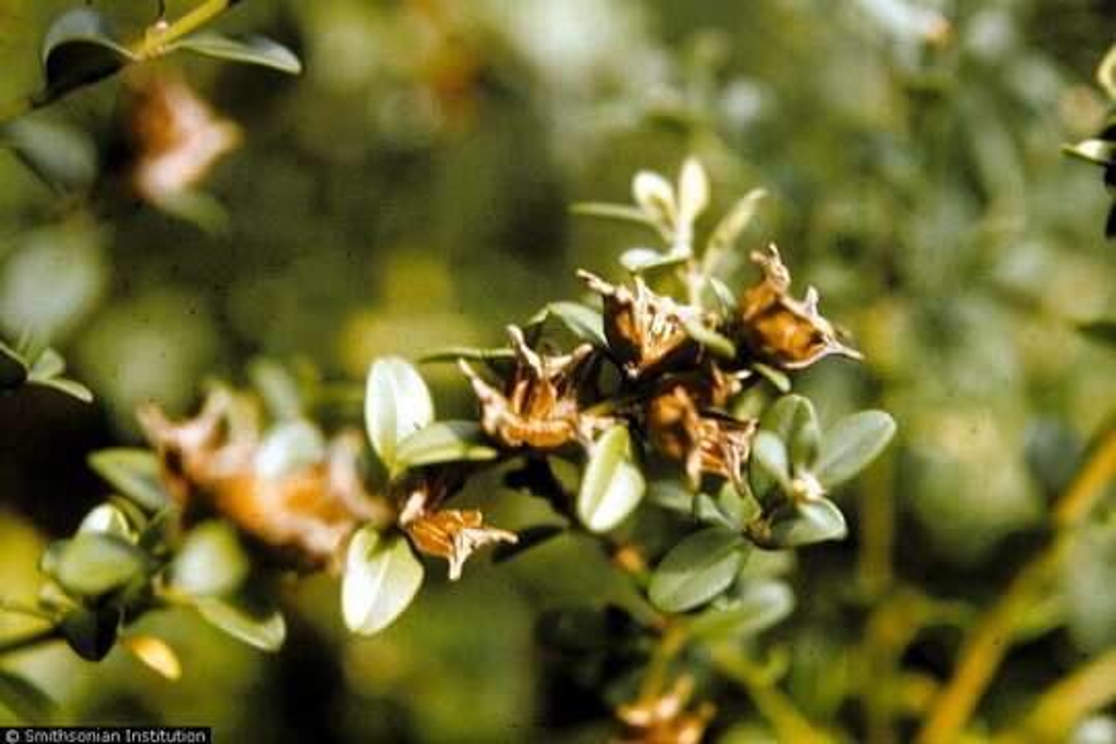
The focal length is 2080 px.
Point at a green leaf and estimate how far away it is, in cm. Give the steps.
Position in the image: (240, 50)
Endpoints: (172, 44), (300, 63)
Size in pixels = √((300 − 172)² + (63 − 44)²) = 129 px
True size ≈ 1.4 cm
Depth = focal length × true size ÷ size in pixels = 2080 × 1.4 ÷ 129 = 22.6 cm
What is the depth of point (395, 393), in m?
0.226
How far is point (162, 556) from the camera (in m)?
0.221
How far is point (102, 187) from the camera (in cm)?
26.9
